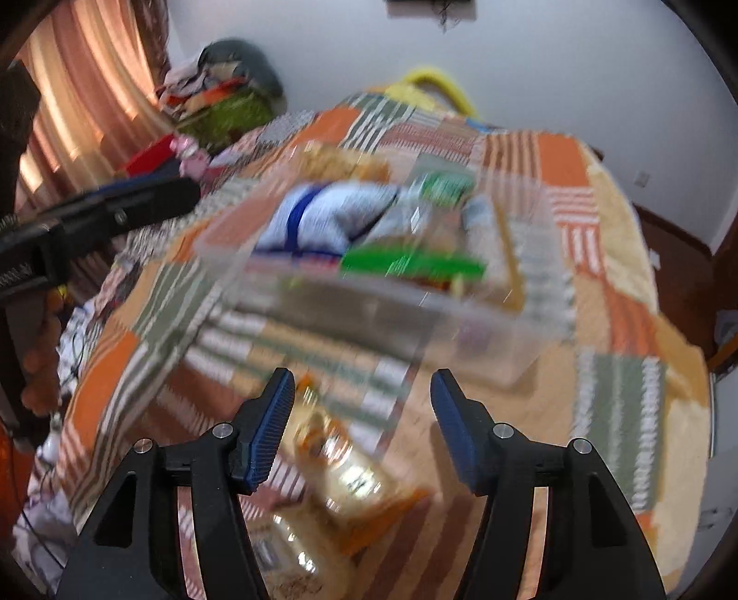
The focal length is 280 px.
The camera sees point column 542, row 200 at a depth of 18.6cm.
Point column 386, row 340 is at a depth of 18.9cm.
The distance from the box at column 484, row 332 to point column 465, row 309 is 1.7cm.
Point column 404, row 105 and point column 266, row 185 are 57.7cm apart.
The z-distance from the camera to the box at column 484, row 332 is 13.2cm.
The estimated depth of point column 408, row 217 from the camera is 15.8cm.
Point column 386, row 340 and point column 408, row 217 are 8.1cm apart.
